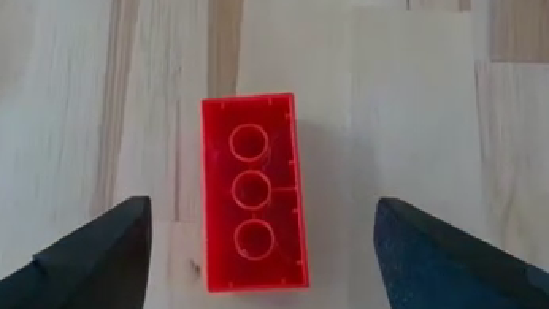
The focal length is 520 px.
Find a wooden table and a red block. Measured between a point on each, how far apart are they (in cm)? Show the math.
Wooden table: at (540, 35), depth ≈ 19.7 cm
Red block: at (254, 192), depth ≈ 17.0 cm
Gap across the image ≈ 12.6 cm
Depth gap = 19.7 - 17.0 = 2.7 cm
Straight-line distance = sqrt(gap across the image^2 + depth gap^2) = sqrt(12.6^2 + 2.7^2) = 12.9 cm
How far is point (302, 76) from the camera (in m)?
0.202
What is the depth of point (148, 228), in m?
0.096
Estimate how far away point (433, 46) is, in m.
0.200
